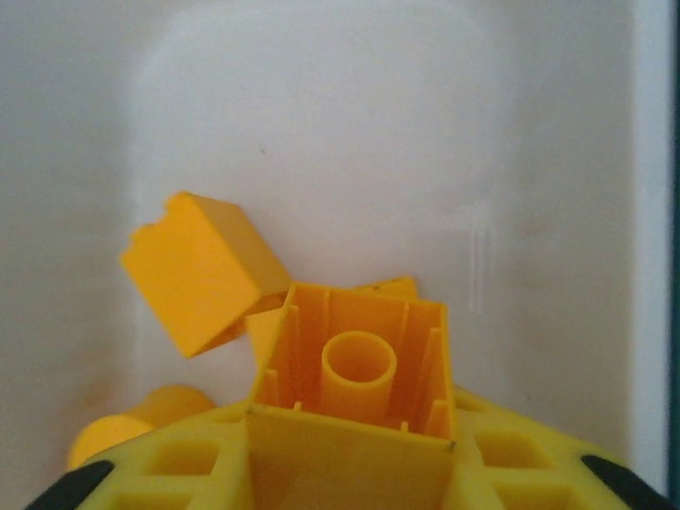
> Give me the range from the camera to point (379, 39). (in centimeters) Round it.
14 cm
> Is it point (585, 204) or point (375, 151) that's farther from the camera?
point (375, 151)
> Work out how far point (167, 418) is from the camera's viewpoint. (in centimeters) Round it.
13 cm
